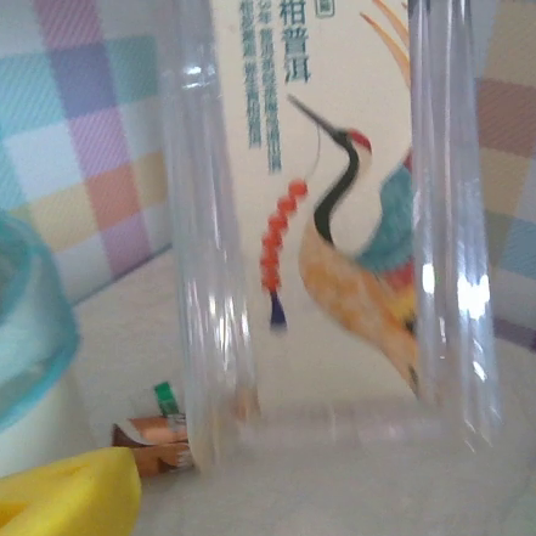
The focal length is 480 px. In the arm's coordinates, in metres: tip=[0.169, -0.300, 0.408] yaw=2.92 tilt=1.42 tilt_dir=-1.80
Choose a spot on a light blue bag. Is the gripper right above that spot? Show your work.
Light blue bag: at (15, 321)
Spot straight below the gripper: below the picture
Offset right in the picture ≈ -0.172 m
Offset up in the picture ≈ 0.149 m
Picture right, in the arm's axes = (cos(yaw), sin(yaw)) = (cos(2.92), sin(2.92)) = (-0.976, 0.220)
Picture up, in the arm's axes = (-sin(yaw), cos(yaw)) = (-0.220, -0.976)
Move = offset right × picture right + offset up × picture up = -0.172 × (-0.976, 0.220) + 0.149 × (-0.220, -0.976) = (0.135, -0.183) m
New position = tip + move = (0.169, -0.300) + (0.135, -0.183) = (0.304, -0.483) m
Distance to move = √(0.135² + (-0.183)²) = 0.227 m
Lined up (within 0.02 m)? 0.227 ≥ 0.02, so no
